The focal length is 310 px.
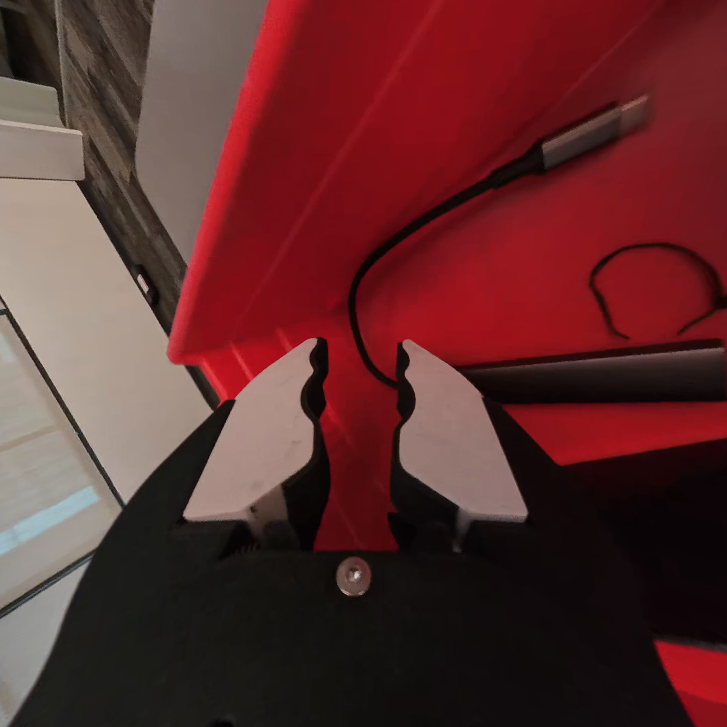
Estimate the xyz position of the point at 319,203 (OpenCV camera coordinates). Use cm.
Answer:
(-1.3, -4.7, 9.0)

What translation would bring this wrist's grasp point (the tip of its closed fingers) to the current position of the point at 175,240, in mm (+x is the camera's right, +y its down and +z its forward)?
(-187, -114, 160)

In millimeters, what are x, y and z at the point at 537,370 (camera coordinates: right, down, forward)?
(75, 3, 132)

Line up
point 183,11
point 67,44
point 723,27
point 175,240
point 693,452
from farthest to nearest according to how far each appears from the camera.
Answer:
point 67,44
point 175,240
point 183,11
point 693,452
point 723,27

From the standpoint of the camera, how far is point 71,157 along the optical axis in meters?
2.169

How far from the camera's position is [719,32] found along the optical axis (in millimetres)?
81

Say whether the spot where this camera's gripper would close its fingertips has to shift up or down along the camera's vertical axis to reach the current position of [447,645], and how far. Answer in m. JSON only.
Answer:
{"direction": "down", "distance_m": 0.049}

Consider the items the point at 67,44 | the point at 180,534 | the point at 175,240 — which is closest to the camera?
the point at 180,534

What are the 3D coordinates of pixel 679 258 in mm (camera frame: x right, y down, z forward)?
(104, -35, 101)

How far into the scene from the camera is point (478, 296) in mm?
145

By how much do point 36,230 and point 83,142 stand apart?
688 millimetres

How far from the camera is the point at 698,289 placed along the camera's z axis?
0.101 meters

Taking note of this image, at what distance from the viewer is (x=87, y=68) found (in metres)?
1.716

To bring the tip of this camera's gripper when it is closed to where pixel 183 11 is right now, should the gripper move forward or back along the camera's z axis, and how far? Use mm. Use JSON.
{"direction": "forward", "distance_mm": 49}

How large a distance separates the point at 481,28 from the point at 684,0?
2.78 inches

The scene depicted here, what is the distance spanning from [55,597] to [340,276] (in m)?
2.546

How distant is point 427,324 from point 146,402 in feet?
8.207

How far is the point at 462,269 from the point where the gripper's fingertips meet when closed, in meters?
0.059

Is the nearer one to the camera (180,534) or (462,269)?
(180,534)

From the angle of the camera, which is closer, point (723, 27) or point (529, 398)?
point (723, 27)

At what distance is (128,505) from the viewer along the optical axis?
6.4 centimetres

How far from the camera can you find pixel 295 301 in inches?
5.72

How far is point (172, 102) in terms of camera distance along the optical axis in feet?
0.760

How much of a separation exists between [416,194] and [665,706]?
0.133 m

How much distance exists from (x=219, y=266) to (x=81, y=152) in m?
3.214

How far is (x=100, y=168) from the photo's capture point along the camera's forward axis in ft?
6.894

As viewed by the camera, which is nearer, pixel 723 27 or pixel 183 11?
pixel 723 27
